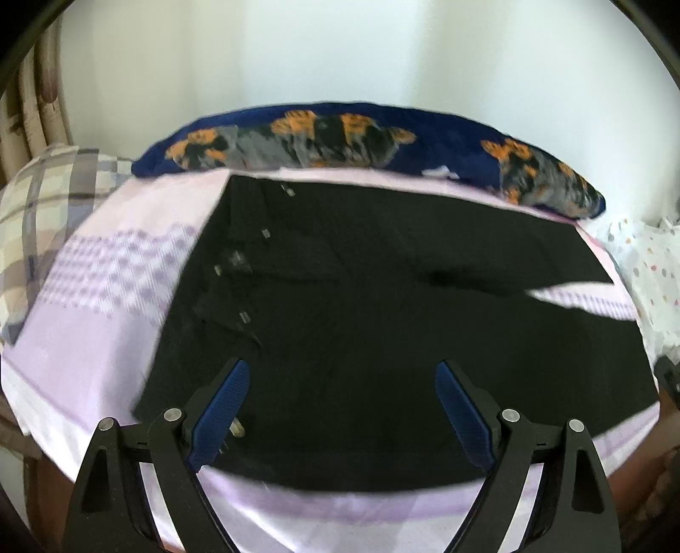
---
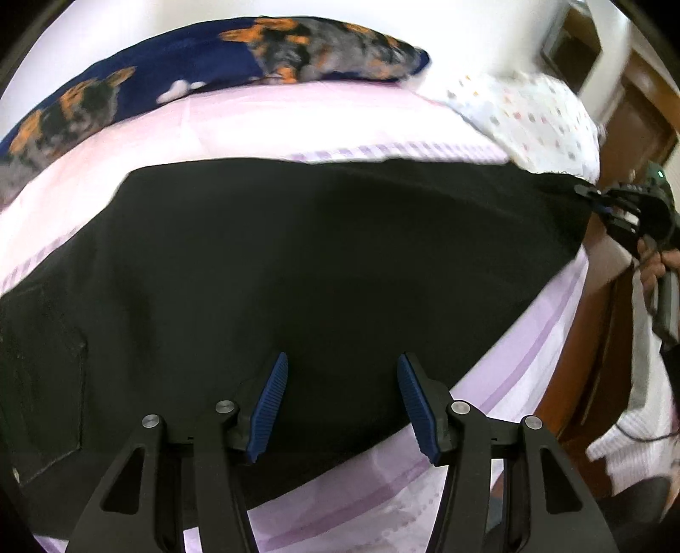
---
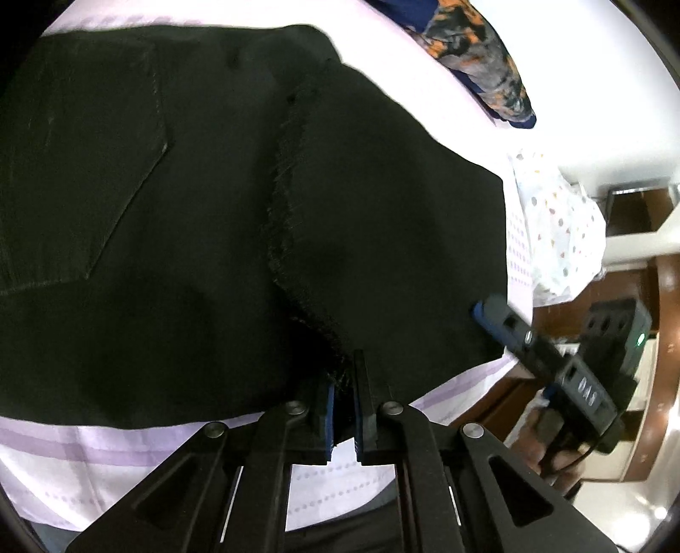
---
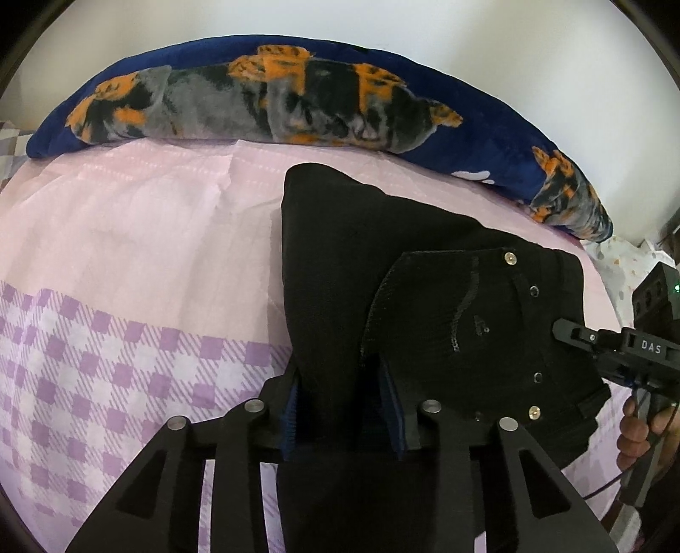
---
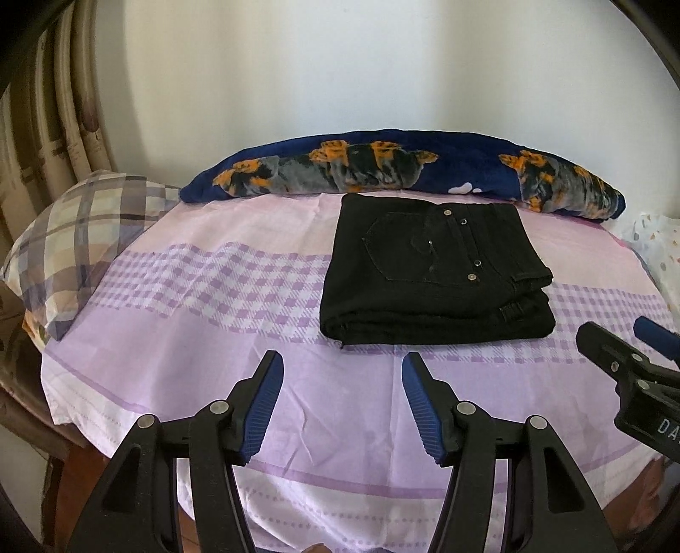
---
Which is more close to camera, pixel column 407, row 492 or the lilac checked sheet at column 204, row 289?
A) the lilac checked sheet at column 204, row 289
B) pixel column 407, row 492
B
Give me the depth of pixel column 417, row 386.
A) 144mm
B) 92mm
B
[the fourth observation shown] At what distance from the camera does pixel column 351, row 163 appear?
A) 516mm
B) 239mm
B
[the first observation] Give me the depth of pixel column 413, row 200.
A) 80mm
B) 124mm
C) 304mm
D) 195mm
C
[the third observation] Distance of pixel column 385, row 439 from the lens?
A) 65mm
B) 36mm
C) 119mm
A
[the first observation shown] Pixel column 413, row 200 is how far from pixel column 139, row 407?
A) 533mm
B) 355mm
B
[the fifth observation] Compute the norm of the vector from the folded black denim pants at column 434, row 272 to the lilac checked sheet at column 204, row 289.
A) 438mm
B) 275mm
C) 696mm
B
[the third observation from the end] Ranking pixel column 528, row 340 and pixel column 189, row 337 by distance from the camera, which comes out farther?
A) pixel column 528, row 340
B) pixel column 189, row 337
A
